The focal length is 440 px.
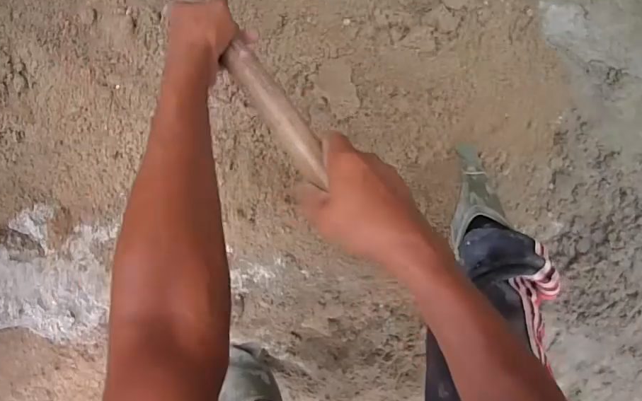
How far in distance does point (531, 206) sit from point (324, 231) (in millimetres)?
777

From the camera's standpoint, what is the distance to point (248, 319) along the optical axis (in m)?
0.79

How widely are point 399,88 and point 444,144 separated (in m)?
0.12

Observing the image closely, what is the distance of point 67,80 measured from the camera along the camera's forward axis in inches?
27.47

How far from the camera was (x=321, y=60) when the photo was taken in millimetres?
607

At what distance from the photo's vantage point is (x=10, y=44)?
0.65 meters

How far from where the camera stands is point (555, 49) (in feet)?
2.53

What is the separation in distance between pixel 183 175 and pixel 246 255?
1.547 ft

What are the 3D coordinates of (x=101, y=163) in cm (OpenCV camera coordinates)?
(-43.9, -8.3, 79.4)

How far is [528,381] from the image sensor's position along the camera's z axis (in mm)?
275

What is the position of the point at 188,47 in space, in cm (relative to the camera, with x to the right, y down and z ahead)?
(-11.5, -13.4, 35.1)

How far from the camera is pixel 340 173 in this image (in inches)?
13.69

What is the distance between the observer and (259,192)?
0.64m

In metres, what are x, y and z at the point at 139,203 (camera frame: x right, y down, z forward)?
(-0.127, 0.000, 0.287)

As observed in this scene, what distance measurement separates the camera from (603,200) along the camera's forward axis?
0.92 m
